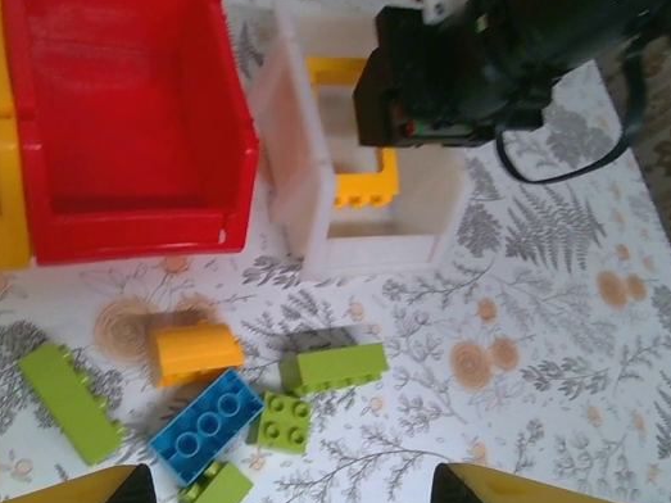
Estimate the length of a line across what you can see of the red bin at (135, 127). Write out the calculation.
Physical size ≈ 12.0 cm
Edge pixels: (18, 130), (249, 115)
Apparent size = √((249 − 18)² + (130 − 115)²) = 231 px
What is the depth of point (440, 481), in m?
0.088
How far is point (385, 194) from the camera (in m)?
0.356
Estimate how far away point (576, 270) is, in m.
0.485
